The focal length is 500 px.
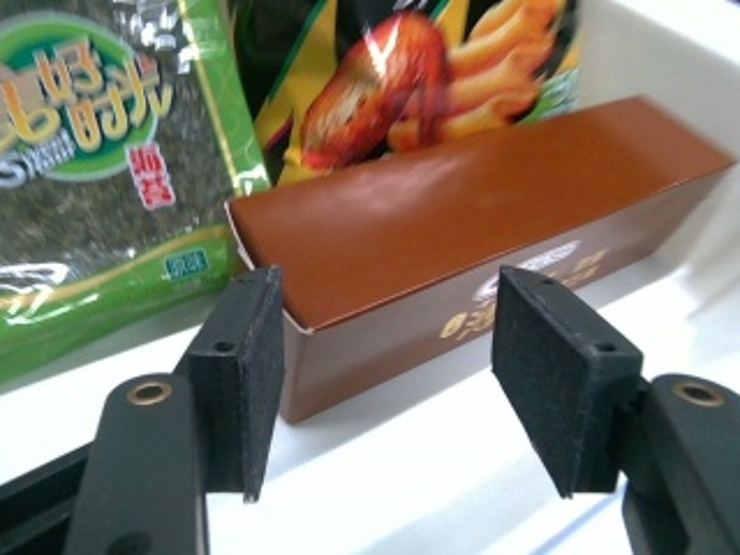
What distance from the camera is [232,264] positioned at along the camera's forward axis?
0.16 meters

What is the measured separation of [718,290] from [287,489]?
0.18m

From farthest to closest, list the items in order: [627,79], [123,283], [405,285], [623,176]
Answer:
1. [627,79]
2. [623,176]
3. [123,283]
4. [405,285]

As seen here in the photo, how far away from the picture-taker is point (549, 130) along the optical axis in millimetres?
183

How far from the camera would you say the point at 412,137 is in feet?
0.55

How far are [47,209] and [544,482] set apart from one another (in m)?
0.17

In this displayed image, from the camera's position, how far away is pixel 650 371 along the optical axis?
0.624 ft

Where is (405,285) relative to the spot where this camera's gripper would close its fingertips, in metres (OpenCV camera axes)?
(0.006, -0.005, 0.013)

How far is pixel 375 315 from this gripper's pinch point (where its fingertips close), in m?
0.01

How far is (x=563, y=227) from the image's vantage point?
0.15m

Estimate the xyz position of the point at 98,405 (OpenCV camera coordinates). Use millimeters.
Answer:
(-82, 39, 146)

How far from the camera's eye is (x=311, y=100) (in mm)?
165

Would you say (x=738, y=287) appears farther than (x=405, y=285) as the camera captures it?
Yes

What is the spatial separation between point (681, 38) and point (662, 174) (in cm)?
7.0

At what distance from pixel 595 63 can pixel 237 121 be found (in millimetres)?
171

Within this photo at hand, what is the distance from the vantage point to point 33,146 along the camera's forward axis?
140mm

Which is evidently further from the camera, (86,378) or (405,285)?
(86,378)

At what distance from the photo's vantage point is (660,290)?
22.0 cm

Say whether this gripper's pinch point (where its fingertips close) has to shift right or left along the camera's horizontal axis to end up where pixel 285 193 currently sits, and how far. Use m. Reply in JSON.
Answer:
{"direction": "left", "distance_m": 0.026}

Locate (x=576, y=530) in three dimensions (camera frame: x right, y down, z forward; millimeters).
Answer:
(59, 73, 147)

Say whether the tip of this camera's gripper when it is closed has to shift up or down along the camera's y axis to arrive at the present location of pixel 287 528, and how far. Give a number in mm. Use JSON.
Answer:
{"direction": "down", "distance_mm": 60}

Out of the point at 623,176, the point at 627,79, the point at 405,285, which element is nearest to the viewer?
the point at 405,285

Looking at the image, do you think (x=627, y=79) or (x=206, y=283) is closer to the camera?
(x=206, y=283)

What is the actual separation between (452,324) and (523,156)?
2.46 inches

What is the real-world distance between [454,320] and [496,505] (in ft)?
0.18

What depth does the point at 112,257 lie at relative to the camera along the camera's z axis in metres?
0.15

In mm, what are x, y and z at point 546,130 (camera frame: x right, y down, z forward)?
(63, -52, 183)
